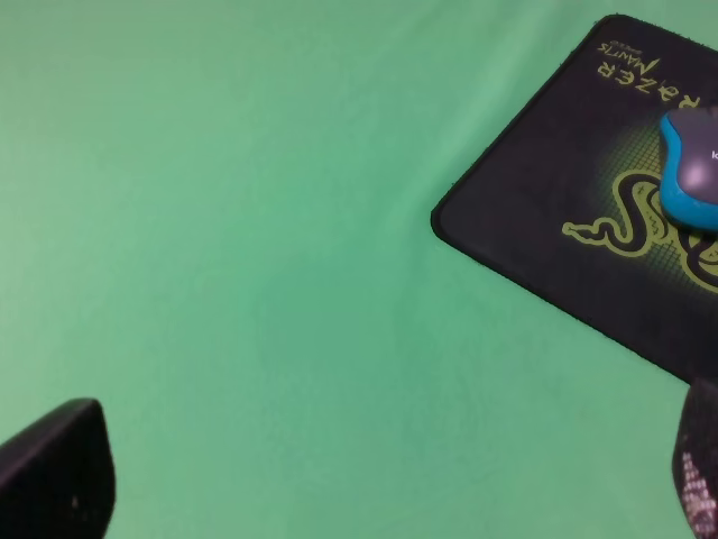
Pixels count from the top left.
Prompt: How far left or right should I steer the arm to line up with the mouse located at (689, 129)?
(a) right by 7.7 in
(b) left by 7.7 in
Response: a

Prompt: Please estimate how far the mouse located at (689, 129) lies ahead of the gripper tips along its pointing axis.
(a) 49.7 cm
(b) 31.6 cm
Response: b

